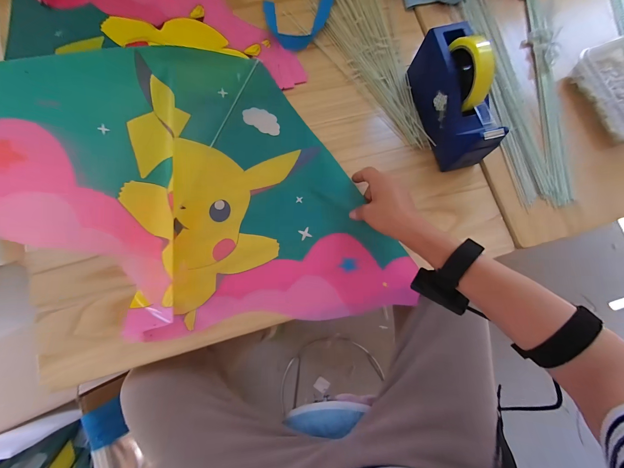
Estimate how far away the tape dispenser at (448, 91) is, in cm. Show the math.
Opposite edges: (429, 29), (477, 163)
True span ≈ 22.3 cm
Span in the image = sqrt((477 - 429)^2 + (163 - 29)^2) = 142 px
Focal length ≈ 260 px
Distance = focal length * true span / span in the image = 260 * 22.3 / 142 = 40.8 cm
